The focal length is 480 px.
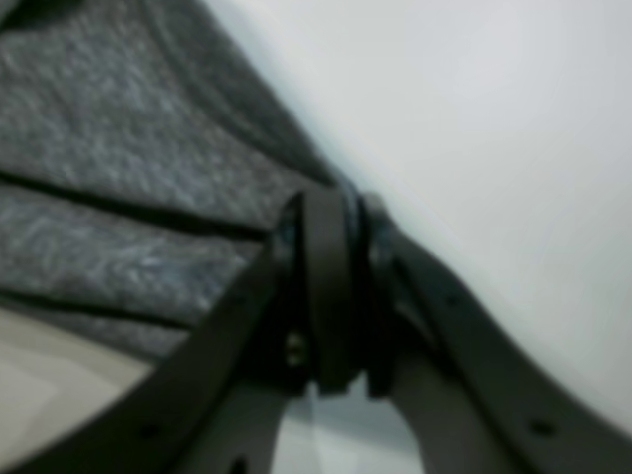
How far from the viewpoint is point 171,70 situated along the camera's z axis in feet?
0.48

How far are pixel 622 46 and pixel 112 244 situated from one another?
170 mm

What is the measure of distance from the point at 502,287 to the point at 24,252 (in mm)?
140

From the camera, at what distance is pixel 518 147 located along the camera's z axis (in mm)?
153

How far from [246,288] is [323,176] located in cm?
6.0

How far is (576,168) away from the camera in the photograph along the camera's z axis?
152mm

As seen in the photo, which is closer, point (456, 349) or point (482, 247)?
point (456, 349)

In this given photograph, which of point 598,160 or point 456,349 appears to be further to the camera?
point 598,160

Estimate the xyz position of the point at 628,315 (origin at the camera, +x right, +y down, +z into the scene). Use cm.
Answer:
(10.1, 2.5, 14.8)

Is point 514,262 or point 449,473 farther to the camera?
point 514,262

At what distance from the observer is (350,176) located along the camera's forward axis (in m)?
0.15

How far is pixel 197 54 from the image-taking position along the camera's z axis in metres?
0.14

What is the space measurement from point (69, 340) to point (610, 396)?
0.17 meters

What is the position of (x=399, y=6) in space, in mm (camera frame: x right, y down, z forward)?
(27, -73, 156)

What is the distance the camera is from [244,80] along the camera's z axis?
0.14 metres

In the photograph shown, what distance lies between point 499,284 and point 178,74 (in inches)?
4.57

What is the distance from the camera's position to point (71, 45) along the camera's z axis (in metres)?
0.15

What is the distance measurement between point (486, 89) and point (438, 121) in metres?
0.02

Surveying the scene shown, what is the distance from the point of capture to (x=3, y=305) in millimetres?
151

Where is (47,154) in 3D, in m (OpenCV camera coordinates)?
(-0.077, -0.023, 0.146)

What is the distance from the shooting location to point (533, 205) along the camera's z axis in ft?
0.50
